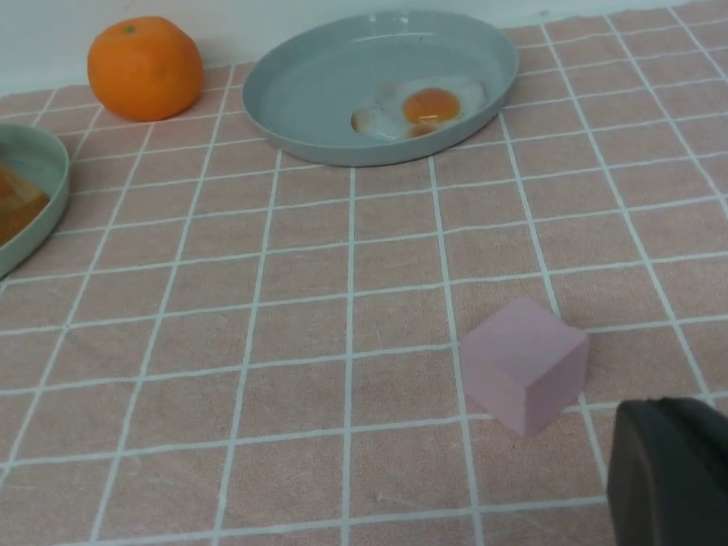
In a depth map where nearer surfaces are rendered brighter, which of the yellow-orange yolk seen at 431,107 or the pale pink cube seen at 522,351 would appear brighter? Answer: the pale pink cube
If a robot cleared objects in order of distance from the camera, farthest first, would the pale pink cube seen at 522,351 be cleared before the yellow-orange yolk? Answer: no
If you slide a sheet of paper down over the printed photo from its top edge, which of the pale pink cube seen at 522,351 or the yellow-orange yolk gets hidden first? Answer: the yellow-orange yolk
